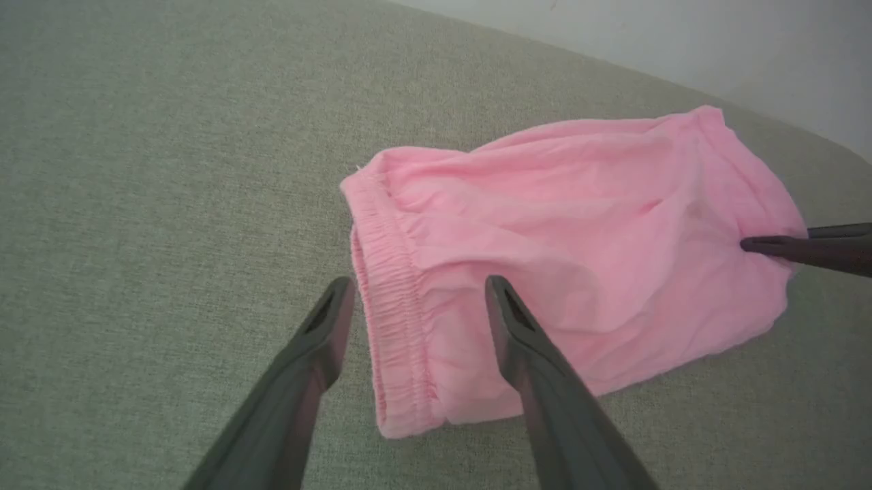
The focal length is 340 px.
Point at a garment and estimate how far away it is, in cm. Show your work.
Position in the image: (603, 209)
Endpoints: (559, 123), (602, 393)
Size in pixels = sqrt((602 - 559)^2 + (393 - 123)^2) = 273 px
Physical size ≈ 16.8 cm
Distance from the camera = focal length * physical size / size in pixels = 340 * 16.8 / 273 = 20.9 cm
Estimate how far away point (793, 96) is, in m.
0.525
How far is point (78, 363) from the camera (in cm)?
14.3
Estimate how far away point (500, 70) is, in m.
0.301
